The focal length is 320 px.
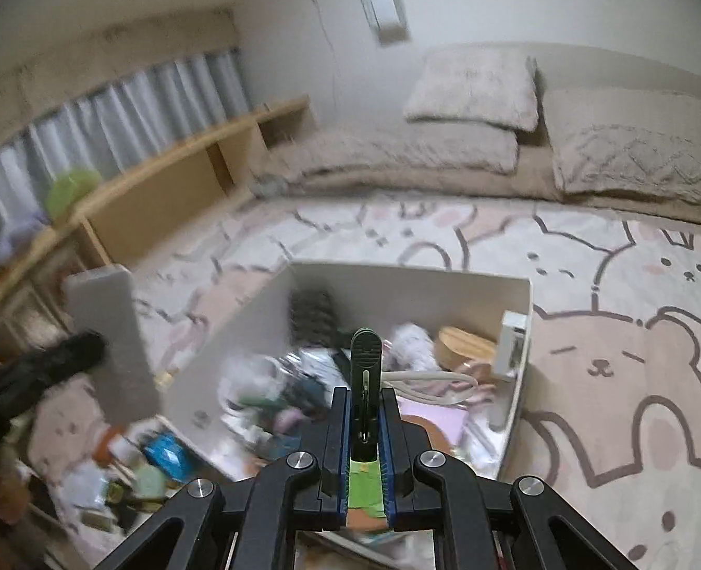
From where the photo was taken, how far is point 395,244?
62.3 cm

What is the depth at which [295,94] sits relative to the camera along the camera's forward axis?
49.66 inches

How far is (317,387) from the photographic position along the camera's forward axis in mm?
313

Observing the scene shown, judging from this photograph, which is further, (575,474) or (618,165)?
(618,165)

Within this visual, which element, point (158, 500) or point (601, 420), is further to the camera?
point (158, 500)

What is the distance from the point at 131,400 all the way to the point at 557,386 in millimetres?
381

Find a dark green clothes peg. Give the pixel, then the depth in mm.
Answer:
(365, 374), 106 mm

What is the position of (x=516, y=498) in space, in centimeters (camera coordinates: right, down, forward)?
(3.9, 5.0, 5.7)

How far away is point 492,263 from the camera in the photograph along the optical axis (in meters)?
0.495

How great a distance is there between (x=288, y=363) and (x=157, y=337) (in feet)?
1.240

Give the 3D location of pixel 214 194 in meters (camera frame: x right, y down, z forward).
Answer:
(-0.565, -0.385, 1.229)

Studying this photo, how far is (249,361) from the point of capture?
1.043ft

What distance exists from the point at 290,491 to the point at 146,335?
0.664 meters

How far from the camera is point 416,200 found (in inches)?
29.62

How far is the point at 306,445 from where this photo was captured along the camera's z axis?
0.084 m

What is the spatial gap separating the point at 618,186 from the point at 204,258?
1.044 metres

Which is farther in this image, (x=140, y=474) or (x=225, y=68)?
(x=225, y=68)

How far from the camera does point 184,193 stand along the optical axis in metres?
1.098
